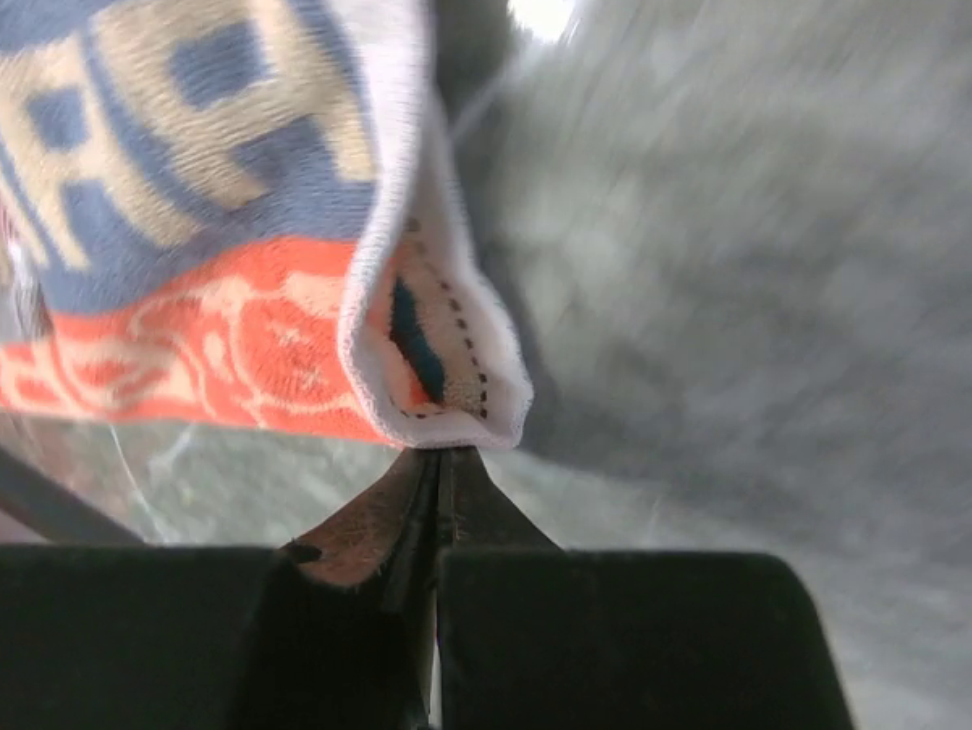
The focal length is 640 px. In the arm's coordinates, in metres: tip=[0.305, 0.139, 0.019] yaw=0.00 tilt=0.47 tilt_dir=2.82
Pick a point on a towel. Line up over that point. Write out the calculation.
Towel: at (201, 219)
Going straight down, the gripper lands at: (457, 416)
Offset right in the image ≈ -0.050 m
Offset up in the image ≈ 0.049 m
Image right, in the arm's axes = (cos(yaw), sin(yaw)) = (cos(0.00), sin(0.00)) = (1.000, 0.000)
Image up, in the arm's axes = (-sin(yaw), cos(yaw)) = (0.000, 1.000)
Move = offset right * image right + offset up * image up = -0.050 * (1.000, 0.000) + 0.049 * (0.000, 1.000) = (-0.050, 0.049) m
Target = tip + move = (0.305, 0.139) + (-0.050, 0.049) = (0.255, 0.188) m
Distance to move = sqrt((-0.050)^2 + 0.049^2) = 0.070 m
Lined up before the move (within 0.02 m)? 0.070 >= 0.02, so no
